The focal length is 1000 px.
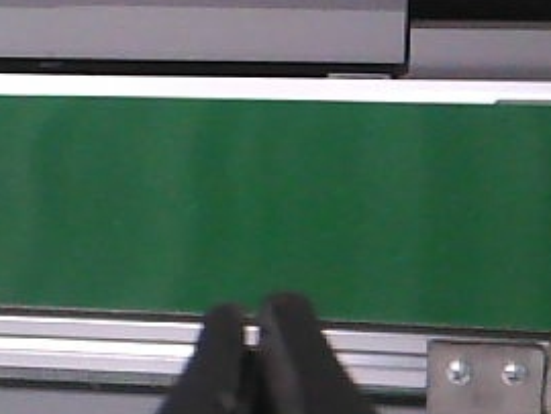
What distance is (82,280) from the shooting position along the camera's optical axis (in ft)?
1.071

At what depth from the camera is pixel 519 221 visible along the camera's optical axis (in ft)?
1.126

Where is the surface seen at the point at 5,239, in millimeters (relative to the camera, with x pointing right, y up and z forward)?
(-93, -11, 347)

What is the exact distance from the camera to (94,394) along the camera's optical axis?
0.376 m

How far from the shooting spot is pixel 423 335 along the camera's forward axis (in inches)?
11.69

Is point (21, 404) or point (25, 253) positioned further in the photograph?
point (21, 404)

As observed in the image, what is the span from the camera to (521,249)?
329 mm

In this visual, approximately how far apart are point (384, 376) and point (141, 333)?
7.5 cm

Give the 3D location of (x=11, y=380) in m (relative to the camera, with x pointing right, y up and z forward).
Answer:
(-0.097, -0.063, 0.376)

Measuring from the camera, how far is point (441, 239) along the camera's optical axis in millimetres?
336

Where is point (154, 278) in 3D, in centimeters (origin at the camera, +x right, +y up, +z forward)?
(-3.9, -2.3, 32.5)

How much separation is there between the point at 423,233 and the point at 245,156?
8.4cm

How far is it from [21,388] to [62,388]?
0.017 m

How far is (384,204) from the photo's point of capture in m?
0.356

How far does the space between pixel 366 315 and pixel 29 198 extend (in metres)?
0.138

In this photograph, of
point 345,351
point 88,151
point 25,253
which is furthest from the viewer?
point 88,151

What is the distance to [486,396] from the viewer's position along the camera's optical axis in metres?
0.300

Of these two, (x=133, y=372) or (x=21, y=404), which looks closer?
(x=133, y=372)

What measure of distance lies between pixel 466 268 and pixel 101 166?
0.148 meters

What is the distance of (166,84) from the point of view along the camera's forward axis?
0.602 meters

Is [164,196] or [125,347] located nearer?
[125,347]

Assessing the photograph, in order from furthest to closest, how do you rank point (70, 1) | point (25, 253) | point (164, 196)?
point (70, 1)
point (164, 196)
point (25, 253)

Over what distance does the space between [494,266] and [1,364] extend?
16.0 cm
